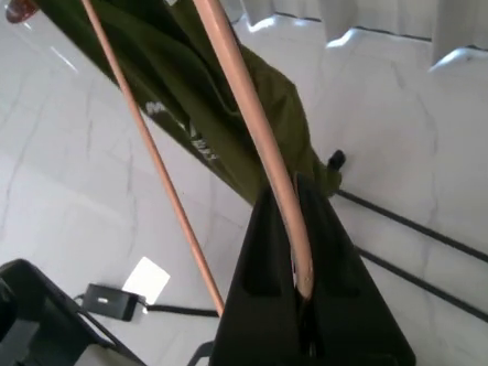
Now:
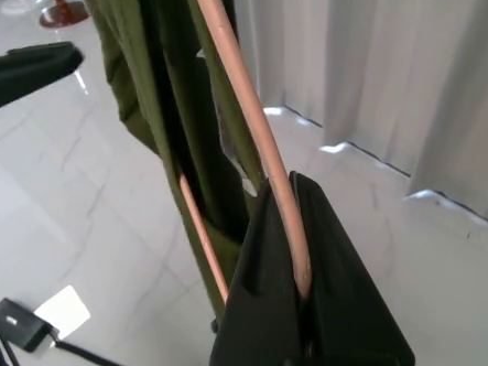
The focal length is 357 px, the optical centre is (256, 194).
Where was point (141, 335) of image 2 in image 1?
[215, 279]
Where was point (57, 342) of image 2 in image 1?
[148, 306]
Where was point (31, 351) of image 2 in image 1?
[129, 319]
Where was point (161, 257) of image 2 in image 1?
[208, 206]
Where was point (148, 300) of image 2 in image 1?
[210, 247]
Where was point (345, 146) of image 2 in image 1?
[352, 32]
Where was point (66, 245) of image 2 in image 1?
[121, 223]
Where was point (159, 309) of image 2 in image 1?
[222, 252]
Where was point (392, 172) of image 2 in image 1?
[411, 42]
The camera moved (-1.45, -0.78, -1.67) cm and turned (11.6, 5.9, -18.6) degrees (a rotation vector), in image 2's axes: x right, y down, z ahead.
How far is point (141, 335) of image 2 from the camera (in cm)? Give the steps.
Same point in image 1: (215, 279)
Lens distortion: small
Corrected for the turn = (215, 279) rotated by (-11.6, -5.9, 18.6) degrees = (134, 336)
Disparity in x = 134 - 141 = -7 px, too small to triangulate
Estimated depth: about 111.7 cm
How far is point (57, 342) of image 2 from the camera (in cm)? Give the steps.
Same point in image 1: (148, 306)
Lens distortion: small
Corrected for the turn = (148, 306) rotated by (-11.6, -5.9, 18.6) degrees = (49, 344)
Disparity in x = 49 - 57 = -8 px, too small to triangulate
Estimated depth: about 111.4 cm
